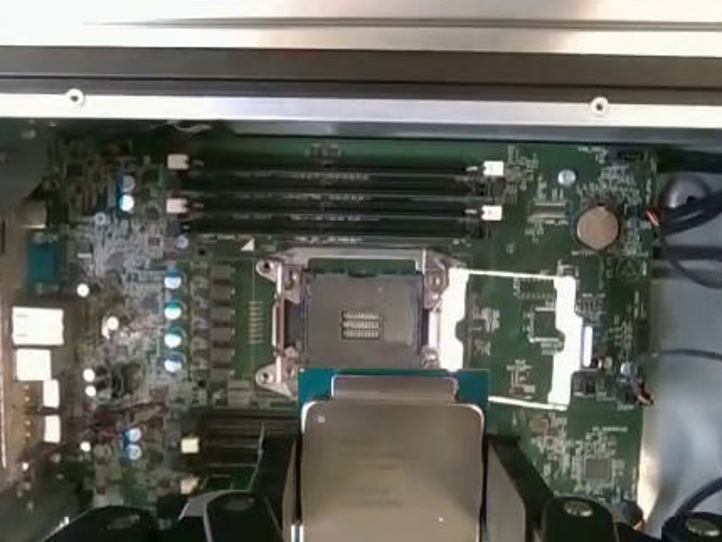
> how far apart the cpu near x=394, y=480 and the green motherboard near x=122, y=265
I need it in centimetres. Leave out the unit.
21.6
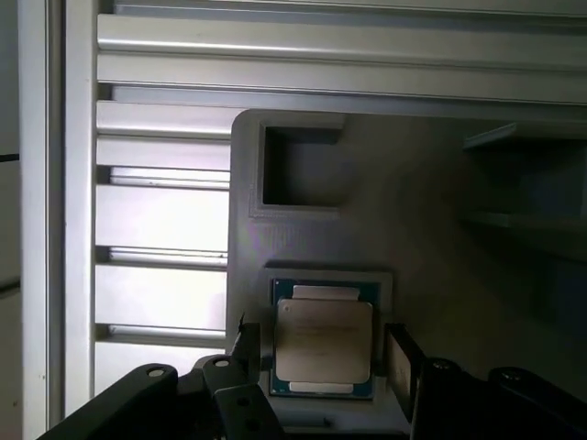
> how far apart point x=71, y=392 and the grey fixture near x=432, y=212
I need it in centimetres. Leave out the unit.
20.1
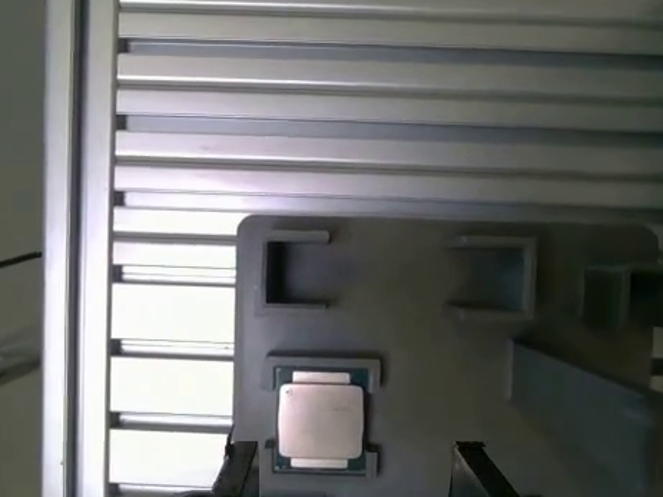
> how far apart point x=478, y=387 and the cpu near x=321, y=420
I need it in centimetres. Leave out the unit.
8.4
